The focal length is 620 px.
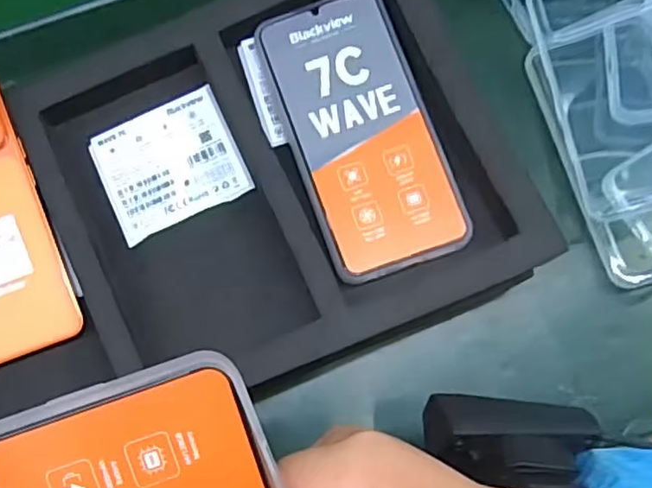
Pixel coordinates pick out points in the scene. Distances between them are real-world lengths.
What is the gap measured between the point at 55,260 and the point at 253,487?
0.730 ft

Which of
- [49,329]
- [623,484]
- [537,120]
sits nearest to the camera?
[623,484]

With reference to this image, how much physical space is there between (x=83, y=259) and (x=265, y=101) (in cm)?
14.6

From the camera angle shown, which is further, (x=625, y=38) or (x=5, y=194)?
(x=625, y=38)

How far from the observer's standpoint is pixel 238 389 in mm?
186

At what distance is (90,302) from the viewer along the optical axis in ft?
1.11

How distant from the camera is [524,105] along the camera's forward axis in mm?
445

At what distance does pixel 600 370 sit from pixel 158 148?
303mm

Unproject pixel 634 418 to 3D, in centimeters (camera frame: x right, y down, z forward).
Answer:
(18.1, 10.6, 38.8)

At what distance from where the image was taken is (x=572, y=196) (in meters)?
0.43

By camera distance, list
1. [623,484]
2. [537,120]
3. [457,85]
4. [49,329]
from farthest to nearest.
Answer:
[537,120]
[457,85]
[49,329]
[623,484]

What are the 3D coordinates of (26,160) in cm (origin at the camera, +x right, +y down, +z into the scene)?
(-17.7, -4.9, 35.5)

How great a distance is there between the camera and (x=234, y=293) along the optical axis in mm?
361

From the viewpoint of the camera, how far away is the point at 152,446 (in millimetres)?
178

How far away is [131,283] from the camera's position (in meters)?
0.35

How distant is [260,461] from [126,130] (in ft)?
0.87

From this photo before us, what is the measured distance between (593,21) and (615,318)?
18.9cm

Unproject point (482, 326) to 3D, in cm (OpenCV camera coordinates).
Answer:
(9.7, 5.4, 40.5)

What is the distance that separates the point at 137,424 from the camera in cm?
17.9

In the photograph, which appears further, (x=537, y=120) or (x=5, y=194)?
(x=537, y=120)

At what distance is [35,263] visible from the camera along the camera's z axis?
34.5cm

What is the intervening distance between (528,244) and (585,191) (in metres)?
0.09
